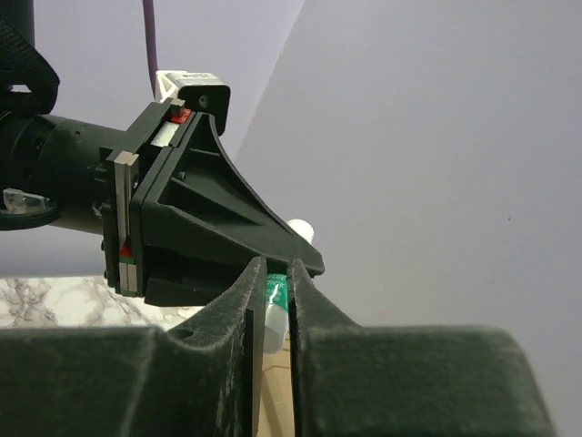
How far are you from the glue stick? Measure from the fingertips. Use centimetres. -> Distance is 1.4cm.
